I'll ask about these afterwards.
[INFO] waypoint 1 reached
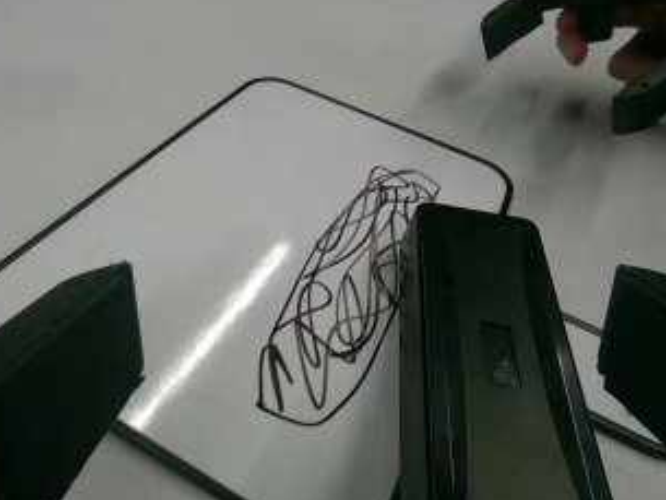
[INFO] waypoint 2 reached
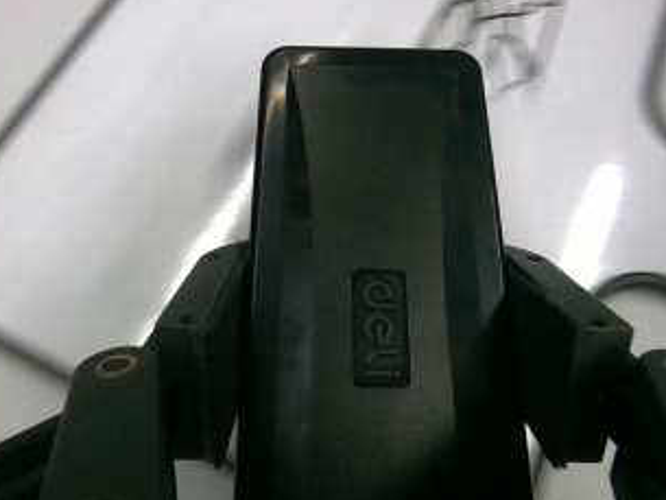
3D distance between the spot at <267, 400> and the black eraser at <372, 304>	22 mm.
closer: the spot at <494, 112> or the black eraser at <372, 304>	The black eraser at <372, 304>.
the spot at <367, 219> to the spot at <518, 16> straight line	104 mm.
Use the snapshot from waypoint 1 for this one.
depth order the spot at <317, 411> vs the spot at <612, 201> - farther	The spot at <612, 201>.
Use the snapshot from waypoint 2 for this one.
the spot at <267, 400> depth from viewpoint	71 mm.
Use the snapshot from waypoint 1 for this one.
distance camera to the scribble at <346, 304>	181 mm.
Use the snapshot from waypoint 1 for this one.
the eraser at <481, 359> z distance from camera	139 mm.
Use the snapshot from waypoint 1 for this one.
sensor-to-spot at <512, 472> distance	118 mm.
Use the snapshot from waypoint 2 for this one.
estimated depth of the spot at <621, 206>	124 mm.
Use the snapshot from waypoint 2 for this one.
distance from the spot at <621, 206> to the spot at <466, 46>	63 mm.
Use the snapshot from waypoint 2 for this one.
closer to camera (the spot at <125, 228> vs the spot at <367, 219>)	The spot at <367, 219>.
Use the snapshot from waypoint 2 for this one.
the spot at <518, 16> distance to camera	144 mm.
